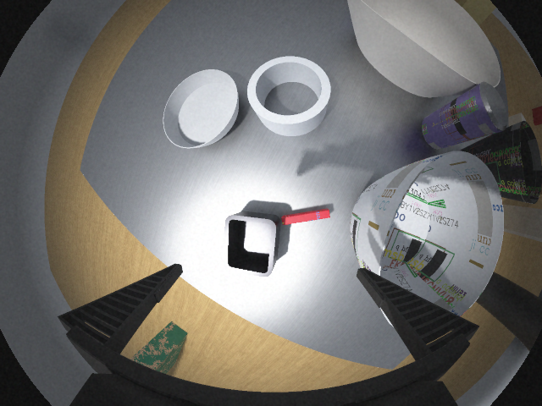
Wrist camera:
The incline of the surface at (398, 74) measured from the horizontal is 72 deg.
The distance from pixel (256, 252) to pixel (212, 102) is 231 millimeters.
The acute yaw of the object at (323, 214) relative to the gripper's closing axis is 12 deg.
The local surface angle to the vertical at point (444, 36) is 18 deg.
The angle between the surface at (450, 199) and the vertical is 6 deg.
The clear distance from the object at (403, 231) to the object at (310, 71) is 95 millimeters.
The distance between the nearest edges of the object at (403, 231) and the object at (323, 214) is 27 millimeters.
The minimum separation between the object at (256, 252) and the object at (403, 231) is 85 millimeters.
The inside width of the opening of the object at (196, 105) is 124 millimeters.
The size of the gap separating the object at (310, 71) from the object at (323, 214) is 100 millimeters.
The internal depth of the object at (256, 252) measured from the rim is 35 millimeters.
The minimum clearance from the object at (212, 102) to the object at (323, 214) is 132 millimeters.
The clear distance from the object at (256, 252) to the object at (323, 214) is 4 millimeters.
